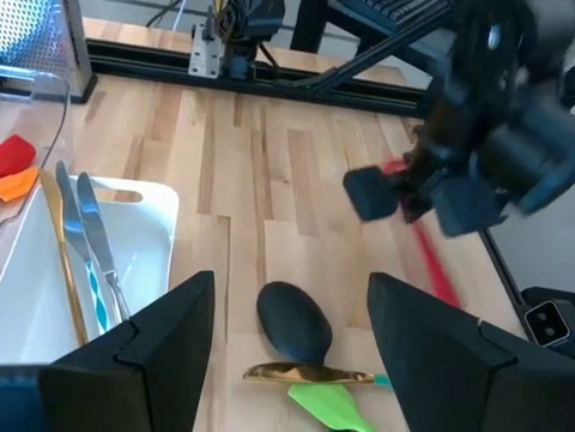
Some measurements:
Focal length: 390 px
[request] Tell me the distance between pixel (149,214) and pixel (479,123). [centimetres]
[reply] Roughly 33.2 centimetres in a straight line.
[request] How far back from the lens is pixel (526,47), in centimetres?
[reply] Around 29.0 centimetres.
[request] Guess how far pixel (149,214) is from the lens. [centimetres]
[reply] Approximately 41.8 centimetres.
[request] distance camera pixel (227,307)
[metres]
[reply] It's about 0.416 metres away.
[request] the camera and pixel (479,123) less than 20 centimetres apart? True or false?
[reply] False
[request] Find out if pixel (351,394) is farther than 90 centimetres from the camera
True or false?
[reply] False
